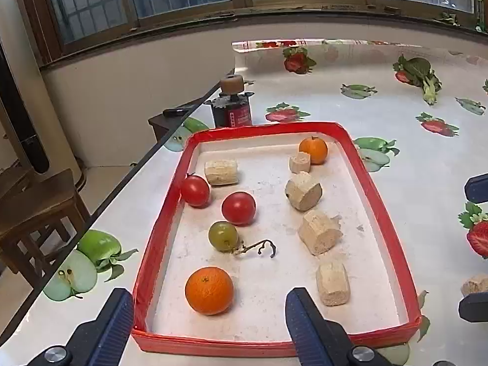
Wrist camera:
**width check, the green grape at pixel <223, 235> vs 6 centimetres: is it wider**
No

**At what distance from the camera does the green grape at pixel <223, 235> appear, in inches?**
About 10.4 inches

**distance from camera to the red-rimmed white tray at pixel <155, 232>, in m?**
About 0.273 metres

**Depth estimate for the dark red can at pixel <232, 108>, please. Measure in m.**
About 0.418 metres

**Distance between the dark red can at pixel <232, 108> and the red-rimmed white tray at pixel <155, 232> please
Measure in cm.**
About 23.6 centimetres

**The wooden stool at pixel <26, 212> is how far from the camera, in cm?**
About 99.6 centimetres

